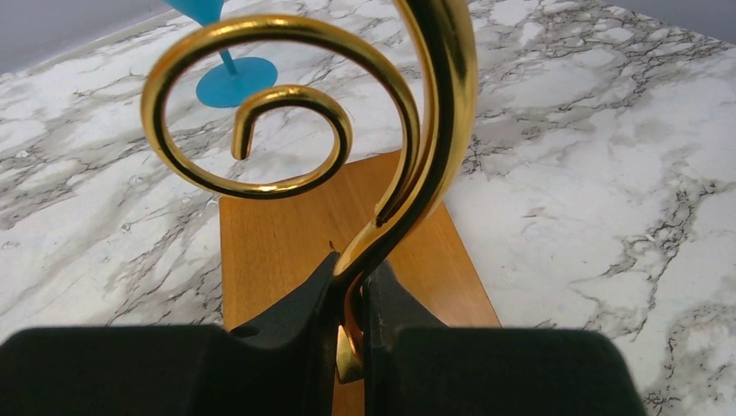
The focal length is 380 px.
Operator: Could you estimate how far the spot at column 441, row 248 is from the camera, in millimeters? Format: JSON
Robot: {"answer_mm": 197}
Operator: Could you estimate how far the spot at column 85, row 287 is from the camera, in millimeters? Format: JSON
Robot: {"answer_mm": 223}
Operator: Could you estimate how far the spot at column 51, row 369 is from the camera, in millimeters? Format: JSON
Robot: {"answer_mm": 31}
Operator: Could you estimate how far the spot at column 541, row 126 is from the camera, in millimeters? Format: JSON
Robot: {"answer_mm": 266}
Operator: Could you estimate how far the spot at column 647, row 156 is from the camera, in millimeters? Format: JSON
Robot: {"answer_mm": 240}
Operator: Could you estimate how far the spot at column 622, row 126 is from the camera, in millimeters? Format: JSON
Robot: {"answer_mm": 258}
